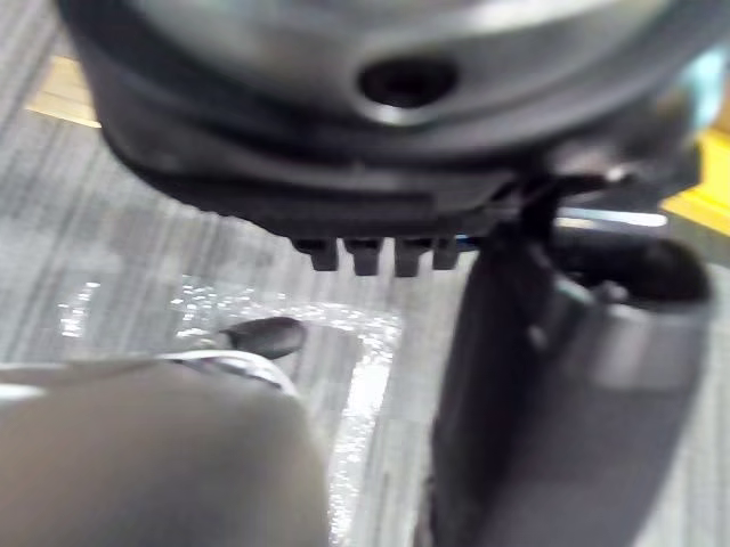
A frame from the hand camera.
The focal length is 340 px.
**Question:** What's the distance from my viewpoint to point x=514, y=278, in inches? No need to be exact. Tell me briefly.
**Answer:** In camera coordinates, point x=514, y=278 has a depth of 2 inches.

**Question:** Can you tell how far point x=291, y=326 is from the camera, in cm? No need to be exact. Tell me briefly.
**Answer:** Along the camera's viewing axis, point x=291, y=326 is 43 centimeters out.

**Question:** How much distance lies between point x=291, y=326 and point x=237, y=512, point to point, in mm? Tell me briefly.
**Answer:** The actual distance between point x=291, y=326 and point x=237, y=512 is close to 337 millimeters.

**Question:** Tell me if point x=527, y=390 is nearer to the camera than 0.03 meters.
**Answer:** No.

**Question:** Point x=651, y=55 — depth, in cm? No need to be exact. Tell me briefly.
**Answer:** The camera is separated from point x=651, y=55 by 4 centimeters.

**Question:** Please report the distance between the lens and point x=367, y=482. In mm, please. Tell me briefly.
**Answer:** From where the picture was taken, point x=367, y=482 is about 601 millimeters away.

